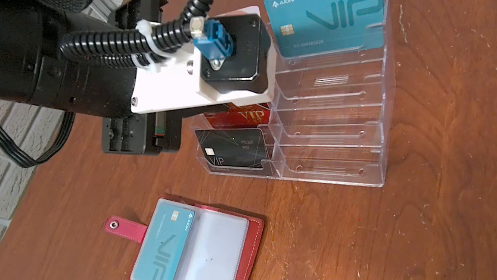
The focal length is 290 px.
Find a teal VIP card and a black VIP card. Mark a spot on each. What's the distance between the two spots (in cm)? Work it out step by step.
Teal VIP card: pixel (326, 14), depth ≈ 22.9 cm
Black VIP card: pixel (234, 147), depth ≈ 31.5 cm
Difference across the image ≈ 11.8 cm
Depth difference = 31.5 - 22.9 = 8.6 cm
Total distance = sqrt(difference across the image^2 + depth difference^2) = sqrt(11.8^2 + 8.6^2) = 14.6 cm
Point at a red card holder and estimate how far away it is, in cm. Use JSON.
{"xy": [119, 227], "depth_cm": 38.0}
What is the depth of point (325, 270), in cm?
25.7
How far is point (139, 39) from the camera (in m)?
0.138
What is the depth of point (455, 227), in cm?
22.5
